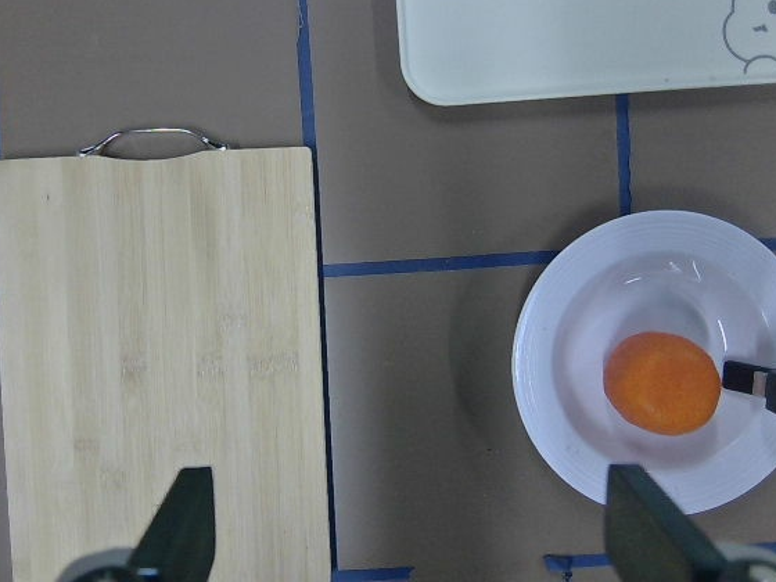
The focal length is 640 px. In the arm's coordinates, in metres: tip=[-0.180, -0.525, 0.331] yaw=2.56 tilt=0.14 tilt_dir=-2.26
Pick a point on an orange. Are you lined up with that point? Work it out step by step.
Orange: at (660, 377)
Spot straight below the gripper: (368, 337)
Error right in the picture ≈ 0.192 m
Error up in the picture ≈ -0.023 m
Picture right, in the arm's axes = (cos(yaw), sin(yaw)) = (cos(2.56), sin(2.56)) = (-0.836, 0.549)
Picture up, in the arm's axes = (-sin(yaw), cos(yaw)) = (-0.549, -0.836)
Move = error right × picture right + error up × picture up = 0.192 × (-0.836, 0.549) + (-0.023) × (-0.549, -0.836) = (-0.148, 0.125) m
Target = tip + move = (-0.180, -0.525) + (-0.148, 0.125) = (-0.328, -0.400) m
Length of the move = √((-0.148)² + 0.125²) = 0.194 m
Lined up (within 0.02 m)? 0.194 ≥ 0.02, so no
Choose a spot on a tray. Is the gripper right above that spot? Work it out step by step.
Tray: at (521, 7)
Spot straight below the gripper: (368, 337)
Error right in the picture ≈ 0.120 m
Error up in the picture ≈ 0.249 m
Picture right, in the arm's axes = (cos(yaw), sin(yaw)) = (cos(2.56), sin(2.56)) = (-0.836, 0.549)
Picture up, in the arm's axes = (-sin(yaw), cos(yaw)) = (-0.549, -0.836)
Move = error right × picture right + error up × picture up = 0.120 × (-0.836, 0.549) + 0.249 × (-0.549, -0.836) = (-0.237, -0.142) m
Target = tip + move = (-0.180, -0.525) + (-0.237, -0.142) = (-0.417, -0.667) m
Length of the move = √((-0.237)² + (-0.142)²) = 0.276 m
Lined up (within 0.02 m)? 0.276 ≥ 0.02, so no
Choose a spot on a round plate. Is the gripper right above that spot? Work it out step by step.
Round plate: at (672, 270)
Spot straight below the gripper: (368, 337)
Error right in the picture ≈ 0.226 m
Error up in the picture ≈ 0.047 m
Picture right, in the arm's axes = (cos(yaw), sin(yaw)) = (cos(2.56), sin(2.56)) = (-0.836, 0.549)
Picture up, in the arm's axes = (-sin(yaw), cos(yaw)) = (-0.549, -0.836)
Move = error right × picture right + error up × picture up = 0.226 × (-0.836, 0.549) + 0.047 × (-0.549, -0.836) = (-0.215, 0.085) m
Target = tip + move = (-0.180, -0.525) + (-0.215, 0.085) = (-0.395, -0.440) m
Length of the move = √((-0.215)² + 0.085²) = 0.231 m
Lined up (within 0.02 m)? 0.231 ≥ 0.02, so no
